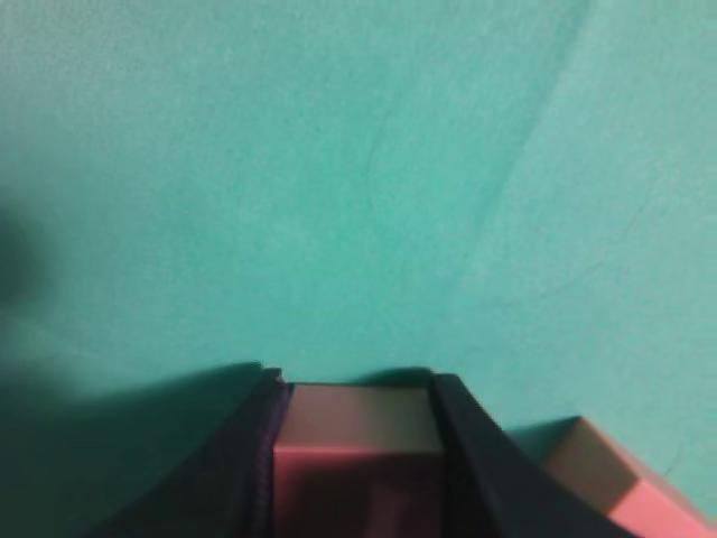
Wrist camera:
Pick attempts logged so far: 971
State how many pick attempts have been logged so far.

971 pick attempts

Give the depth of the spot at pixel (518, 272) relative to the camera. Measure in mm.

125 mm

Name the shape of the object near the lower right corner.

Blocky, like a cube

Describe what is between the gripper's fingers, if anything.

A reddish block is between the gripper's fingers.

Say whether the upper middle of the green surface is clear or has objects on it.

The upper middle of the green surface is clear.

